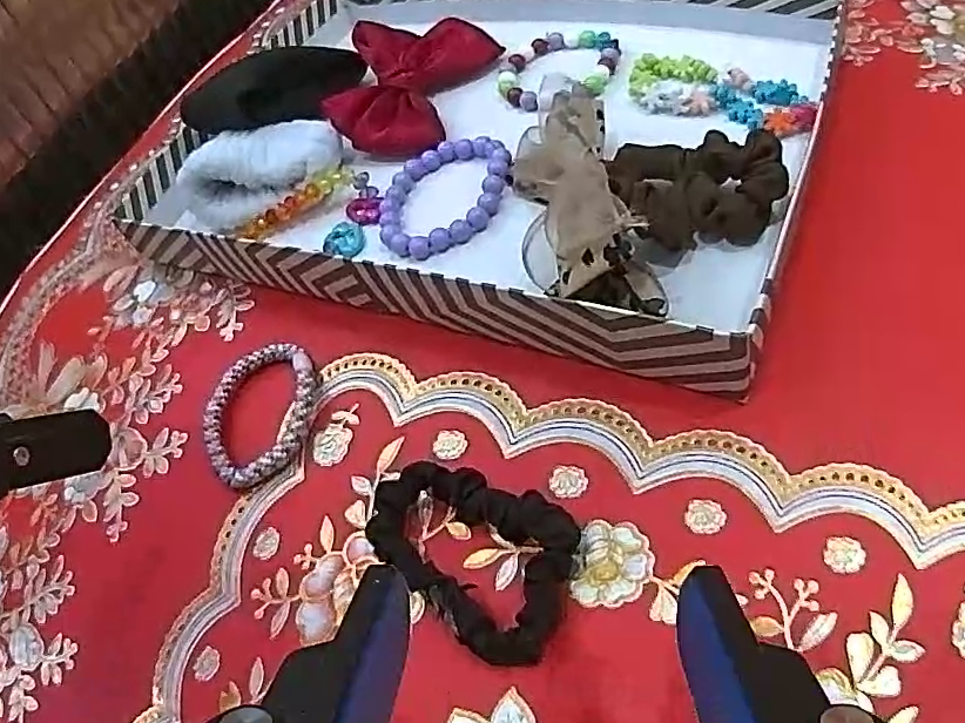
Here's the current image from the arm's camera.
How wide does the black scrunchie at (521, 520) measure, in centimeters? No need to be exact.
4 cm
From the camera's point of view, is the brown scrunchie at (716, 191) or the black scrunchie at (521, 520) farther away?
The brown scrunchie
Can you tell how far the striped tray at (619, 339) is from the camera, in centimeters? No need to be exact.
23 cm
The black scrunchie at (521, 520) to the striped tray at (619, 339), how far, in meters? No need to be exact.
0.06 m
